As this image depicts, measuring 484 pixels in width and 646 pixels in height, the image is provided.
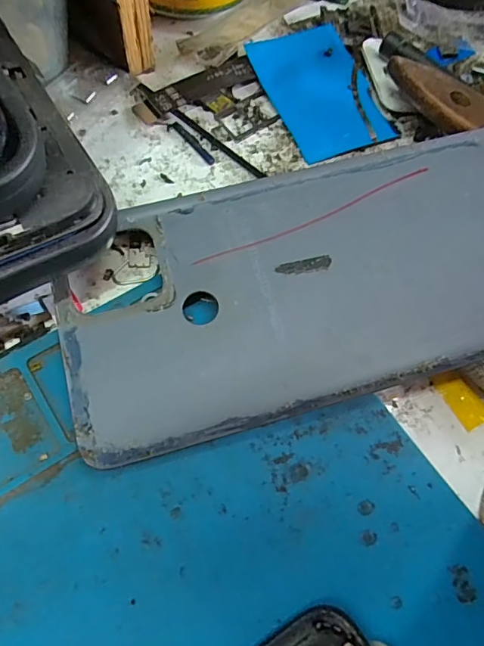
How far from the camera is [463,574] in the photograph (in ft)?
0.389

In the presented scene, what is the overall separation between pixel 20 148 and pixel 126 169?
0.072 metres

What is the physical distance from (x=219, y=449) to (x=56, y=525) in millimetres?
44

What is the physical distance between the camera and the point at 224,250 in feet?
0.465

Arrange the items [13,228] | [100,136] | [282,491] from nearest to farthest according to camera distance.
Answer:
[13,228] < [282,491] < [100,136]

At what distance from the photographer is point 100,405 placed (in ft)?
0.405

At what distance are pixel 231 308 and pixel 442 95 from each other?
0.108m

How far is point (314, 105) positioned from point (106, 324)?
0.116 meters

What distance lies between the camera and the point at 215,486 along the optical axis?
0.123 metres

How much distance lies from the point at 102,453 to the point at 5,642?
1.76 inches

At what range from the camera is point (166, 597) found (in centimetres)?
11.2

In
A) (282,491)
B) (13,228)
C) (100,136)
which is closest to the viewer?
(13,228)

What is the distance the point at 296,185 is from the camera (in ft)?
0.494

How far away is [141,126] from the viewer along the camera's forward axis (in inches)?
6.80

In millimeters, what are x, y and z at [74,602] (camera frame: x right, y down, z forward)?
(-39, 65, 111)

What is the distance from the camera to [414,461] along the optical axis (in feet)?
0.426

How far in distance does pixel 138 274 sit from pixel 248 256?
35mm

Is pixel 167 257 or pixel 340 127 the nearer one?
pixel 167 257

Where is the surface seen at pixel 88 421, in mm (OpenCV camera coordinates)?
(-39, 25, 122)

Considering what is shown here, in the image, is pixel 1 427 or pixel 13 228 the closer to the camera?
pixel 13 228

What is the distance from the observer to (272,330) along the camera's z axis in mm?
133

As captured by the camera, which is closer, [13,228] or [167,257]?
[13,228]

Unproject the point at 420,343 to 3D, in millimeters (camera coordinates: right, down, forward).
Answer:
(49, 6, 132)
